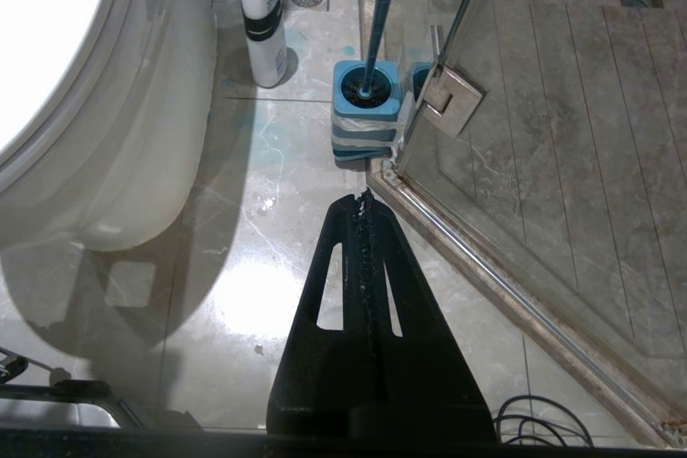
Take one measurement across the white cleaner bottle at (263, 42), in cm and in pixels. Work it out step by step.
Physical span ≈ 6.9 cm
Opposite edges: (247, 44), (285, 41)
Apparent span = √((285 − 247)² + (44 − 41)²) = 38 px
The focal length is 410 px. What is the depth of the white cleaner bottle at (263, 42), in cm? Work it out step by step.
Distance from the camera = focal length × physical span / apparent span = 410 × 6.9 / 38 = 74.4 cm
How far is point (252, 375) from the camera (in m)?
0.63
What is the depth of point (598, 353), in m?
0.59
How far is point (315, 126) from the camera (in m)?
0.79
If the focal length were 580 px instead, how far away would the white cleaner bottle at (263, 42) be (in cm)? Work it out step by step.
Distance from the camera = focal length × physical span / apparent span = 580 × 6.9 / 38 = 105.3 cm
